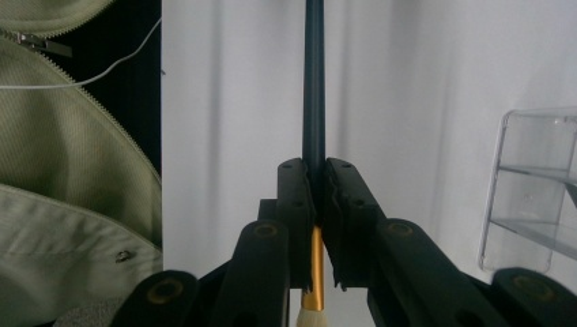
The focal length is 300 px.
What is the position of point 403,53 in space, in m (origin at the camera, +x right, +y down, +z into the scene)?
(0.082, -0.078, 0.210)

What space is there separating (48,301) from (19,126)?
0.166 metres

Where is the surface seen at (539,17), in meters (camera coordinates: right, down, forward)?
(0.180, -0.104, 0.210)

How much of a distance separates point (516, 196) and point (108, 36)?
0.347 meters

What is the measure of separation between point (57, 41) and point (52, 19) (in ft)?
0.049

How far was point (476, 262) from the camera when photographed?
0.769ft

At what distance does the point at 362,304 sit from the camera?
236 millimetres

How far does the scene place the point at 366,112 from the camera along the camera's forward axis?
215mm

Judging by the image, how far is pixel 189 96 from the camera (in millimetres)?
208

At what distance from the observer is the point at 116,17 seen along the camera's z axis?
24.1 cm

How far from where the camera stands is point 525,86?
217 mm

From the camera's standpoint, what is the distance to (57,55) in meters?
0.210

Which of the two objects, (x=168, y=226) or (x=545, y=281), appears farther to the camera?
(x=168, y=226)

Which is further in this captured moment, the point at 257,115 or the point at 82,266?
the point at 82,266

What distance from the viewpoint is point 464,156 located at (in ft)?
0.729

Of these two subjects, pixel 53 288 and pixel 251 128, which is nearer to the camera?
pixel 251 128
